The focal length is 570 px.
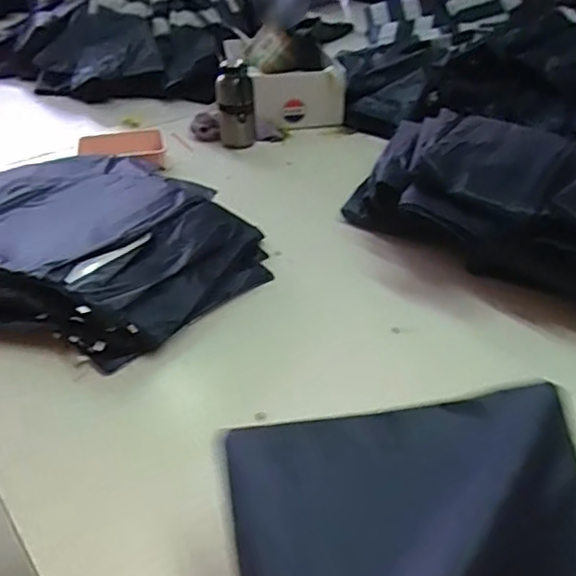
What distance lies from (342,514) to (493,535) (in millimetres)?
98

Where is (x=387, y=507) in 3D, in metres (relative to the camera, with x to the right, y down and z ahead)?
(0.068, 0.151, 0.389)

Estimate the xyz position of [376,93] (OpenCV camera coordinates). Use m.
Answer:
(0.208, -0.456, 1.334)

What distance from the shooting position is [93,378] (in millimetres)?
665

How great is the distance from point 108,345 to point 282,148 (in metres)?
0.70

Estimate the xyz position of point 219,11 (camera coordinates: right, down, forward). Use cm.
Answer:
(-21.3, -86.3, 177.5)

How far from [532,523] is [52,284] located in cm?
56.2

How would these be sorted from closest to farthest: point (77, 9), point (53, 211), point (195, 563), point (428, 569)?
1. point (428, 569)
2. point (195, 563)
3. point (53, 211)
4. point (77, 9)

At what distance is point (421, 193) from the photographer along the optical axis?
0.78 m

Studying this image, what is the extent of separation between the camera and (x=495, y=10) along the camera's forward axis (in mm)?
1953

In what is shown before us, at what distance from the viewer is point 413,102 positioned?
1249mm

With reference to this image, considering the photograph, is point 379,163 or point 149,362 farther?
point 379,163

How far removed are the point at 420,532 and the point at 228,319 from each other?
429mm

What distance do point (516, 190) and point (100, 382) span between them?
22.72 inches

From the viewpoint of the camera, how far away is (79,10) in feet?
5.27

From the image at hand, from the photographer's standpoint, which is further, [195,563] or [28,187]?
[28,187]

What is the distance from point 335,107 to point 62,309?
828 millimetres

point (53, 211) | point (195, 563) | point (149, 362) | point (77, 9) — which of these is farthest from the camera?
point (77, 9)

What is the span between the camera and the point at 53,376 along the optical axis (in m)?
0.67

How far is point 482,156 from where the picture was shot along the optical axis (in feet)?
2.56

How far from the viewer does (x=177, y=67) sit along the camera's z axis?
1.46 meters

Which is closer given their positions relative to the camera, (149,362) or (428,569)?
(428,569)

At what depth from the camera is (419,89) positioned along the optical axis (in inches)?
51.10
